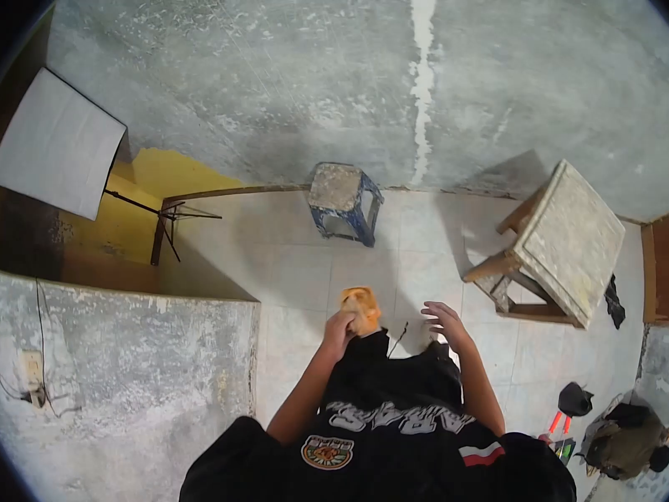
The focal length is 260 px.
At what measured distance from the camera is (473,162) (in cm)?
105.3

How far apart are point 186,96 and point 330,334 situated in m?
1.01

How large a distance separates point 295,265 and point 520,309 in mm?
1298

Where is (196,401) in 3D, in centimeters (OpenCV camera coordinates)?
(-68.9, 71.5, 96.4)

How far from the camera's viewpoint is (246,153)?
1.24 m

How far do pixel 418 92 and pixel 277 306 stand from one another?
4.519 feet

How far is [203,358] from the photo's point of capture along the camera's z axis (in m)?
1.07

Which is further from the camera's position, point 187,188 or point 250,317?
point 187,188

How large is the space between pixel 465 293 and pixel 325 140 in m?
1.11

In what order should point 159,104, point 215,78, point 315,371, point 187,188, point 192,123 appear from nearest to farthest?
point 315,371
point 215,78
point 159,104
point 192,123
point 187,188

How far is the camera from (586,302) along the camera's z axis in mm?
488

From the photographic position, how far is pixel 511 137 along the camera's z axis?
2.635ft

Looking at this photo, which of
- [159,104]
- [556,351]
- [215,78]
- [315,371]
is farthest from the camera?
[556,351]

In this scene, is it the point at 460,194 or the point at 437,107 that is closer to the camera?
the point at 437,107

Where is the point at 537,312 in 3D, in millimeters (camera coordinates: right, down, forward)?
(848, 250, 808)

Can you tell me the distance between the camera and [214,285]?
1.75 meters

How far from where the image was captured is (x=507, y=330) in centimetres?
119.2

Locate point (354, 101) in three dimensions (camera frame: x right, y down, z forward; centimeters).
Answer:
(6.5, -54.0, 81.5)

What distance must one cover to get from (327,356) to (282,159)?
42.93 inches

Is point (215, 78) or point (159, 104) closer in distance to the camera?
point (215, 78)

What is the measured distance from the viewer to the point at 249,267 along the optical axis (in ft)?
5.51

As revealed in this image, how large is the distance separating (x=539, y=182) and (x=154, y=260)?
2873mm

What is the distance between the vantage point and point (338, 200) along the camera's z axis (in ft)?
3.67
